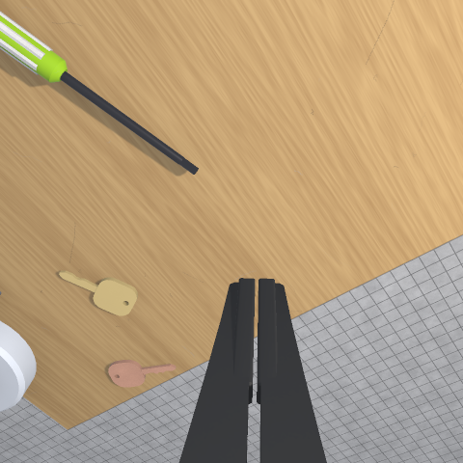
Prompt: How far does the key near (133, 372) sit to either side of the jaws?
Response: Left 9.4 cm

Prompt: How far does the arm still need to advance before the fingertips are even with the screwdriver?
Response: 11.2 cm

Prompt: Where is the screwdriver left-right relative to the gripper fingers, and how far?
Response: Left 10.4 cm

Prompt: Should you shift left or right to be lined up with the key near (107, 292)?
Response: Left

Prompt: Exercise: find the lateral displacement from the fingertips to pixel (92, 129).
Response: Left 9.2 cm

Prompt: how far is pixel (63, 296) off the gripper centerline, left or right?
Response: Left 13.4 cm

